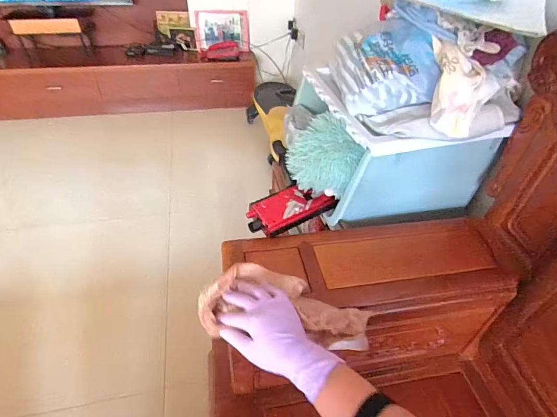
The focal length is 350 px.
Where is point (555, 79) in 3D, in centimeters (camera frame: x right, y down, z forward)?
(43.4, -20.3, 54.2)

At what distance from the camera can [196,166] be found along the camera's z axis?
263.8 centimetres

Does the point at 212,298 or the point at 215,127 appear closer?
the point at 212,298

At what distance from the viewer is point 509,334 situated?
0.649 meters

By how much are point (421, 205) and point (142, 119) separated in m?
2.291

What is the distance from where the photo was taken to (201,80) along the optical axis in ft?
7.716

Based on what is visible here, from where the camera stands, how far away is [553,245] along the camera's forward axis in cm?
57.2

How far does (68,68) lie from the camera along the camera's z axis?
242.8 cm

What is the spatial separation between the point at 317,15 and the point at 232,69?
0.749 metres

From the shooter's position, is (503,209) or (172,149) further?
(172,149)

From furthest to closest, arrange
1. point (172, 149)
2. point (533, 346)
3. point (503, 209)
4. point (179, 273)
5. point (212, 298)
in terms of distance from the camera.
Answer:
point (172, 149)
point (179, 273)
point (503, 209)
point (533, 346)
point (212, 298)

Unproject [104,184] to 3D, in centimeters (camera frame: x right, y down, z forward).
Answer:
(-117.9, -16.5, 243.2)

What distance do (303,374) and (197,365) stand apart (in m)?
0.832

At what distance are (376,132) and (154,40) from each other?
2.407 metres

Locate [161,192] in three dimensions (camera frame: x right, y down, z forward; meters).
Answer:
(-0.784, -0.107, 2.394)

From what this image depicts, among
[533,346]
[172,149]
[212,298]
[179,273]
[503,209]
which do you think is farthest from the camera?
[172,149]

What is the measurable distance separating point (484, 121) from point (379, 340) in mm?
419

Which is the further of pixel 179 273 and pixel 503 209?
pixel 179 273

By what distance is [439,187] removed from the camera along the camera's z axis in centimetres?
75.9

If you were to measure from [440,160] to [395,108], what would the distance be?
147 mm

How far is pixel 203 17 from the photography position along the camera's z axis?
238.6 centimetres

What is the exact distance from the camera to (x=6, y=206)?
2103mm

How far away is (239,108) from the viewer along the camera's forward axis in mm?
2424
